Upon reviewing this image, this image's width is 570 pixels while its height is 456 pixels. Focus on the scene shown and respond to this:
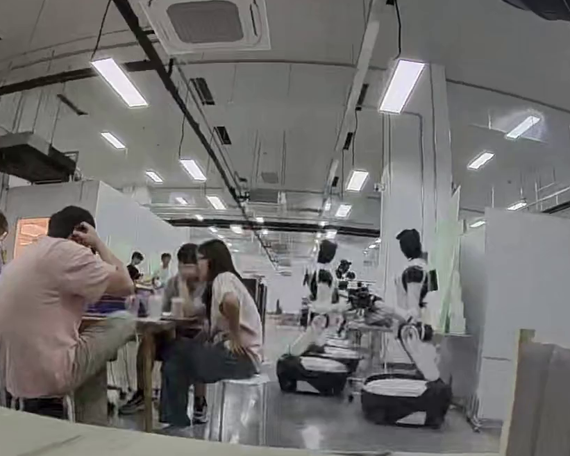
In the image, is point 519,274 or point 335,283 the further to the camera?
point 335,283

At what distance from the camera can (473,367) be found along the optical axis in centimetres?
287.6

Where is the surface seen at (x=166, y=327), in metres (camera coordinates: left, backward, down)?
(0.616, -1.932, 0.498)

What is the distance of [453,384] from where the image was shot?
3.25m

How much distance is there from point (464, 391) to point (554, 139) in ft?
20.79

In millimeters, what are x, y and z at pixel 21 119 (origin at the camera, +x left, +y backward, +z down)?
(5195, -6816, -2523)

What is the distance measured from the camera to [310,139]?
28.803 feet

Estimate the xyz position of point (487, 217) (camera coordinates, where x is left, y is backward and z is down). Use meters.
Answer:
(-1.613, -2.943, -0.151)

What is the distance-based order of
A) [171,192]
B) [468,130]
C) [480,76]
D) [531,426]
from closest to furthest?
[531,426], [480,76], [468,130], [171,192]

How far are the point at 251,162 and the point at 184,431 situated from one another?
817.8 centimetres

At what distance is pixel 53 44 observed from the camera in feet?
17.77

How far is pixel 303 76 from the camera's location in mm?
6797

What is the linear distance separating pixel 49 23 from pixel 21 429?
6332 millimetres

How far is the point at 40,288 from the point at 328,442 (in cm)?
193.1

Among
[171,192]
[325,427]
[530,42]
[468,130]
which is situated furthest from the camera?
[171,192]

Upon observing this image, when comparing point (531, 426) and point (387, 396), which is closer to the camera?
point (531, 426)

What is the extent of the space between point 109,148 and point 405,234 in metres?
7.29

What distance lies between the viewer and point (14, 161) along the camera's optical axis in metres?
5.94

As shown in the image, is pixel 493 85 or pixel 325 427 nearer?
pixel 325 427

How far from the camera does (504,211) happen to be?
291.8 cm

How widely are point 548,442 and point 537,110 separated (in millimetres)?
7676

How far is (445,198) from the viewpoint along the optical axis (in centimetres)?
586.6

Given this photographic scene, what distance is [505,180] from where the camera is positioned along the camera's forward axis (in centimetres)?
778.4
